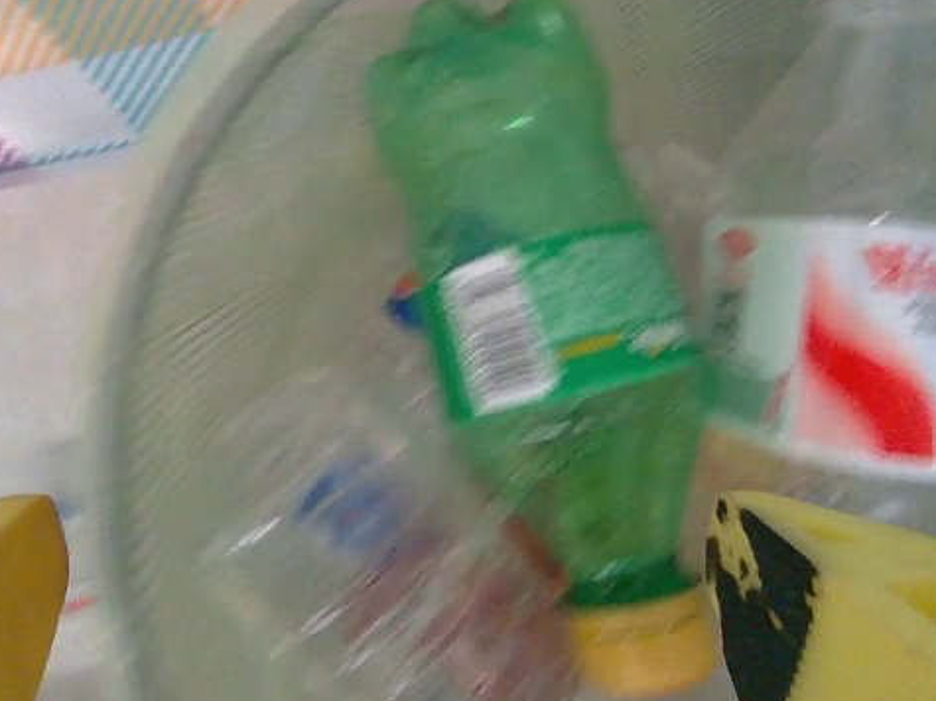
How far away from the fingertips is the yellow cap at (643, 648)? Report lengths in centimeters. -> Roughly 10.0 cm.
How far away from the fingertips is the tall round pale-green translucent bin at (174, 359)? Report lengths in centimeters. -> Roughly 9.4 cm.
